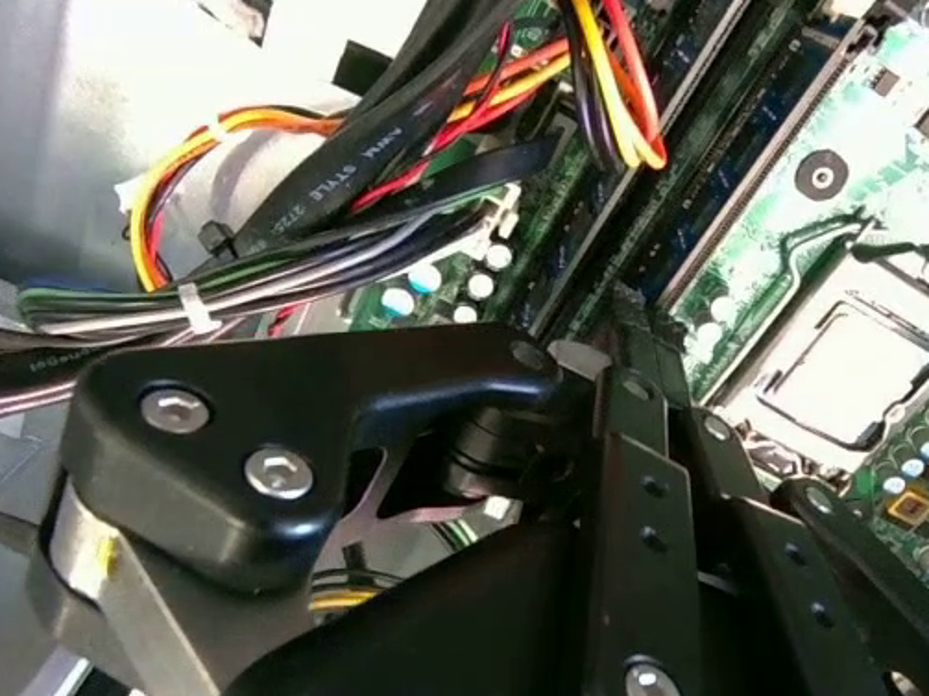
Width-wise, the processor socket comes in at 5.4 cm.
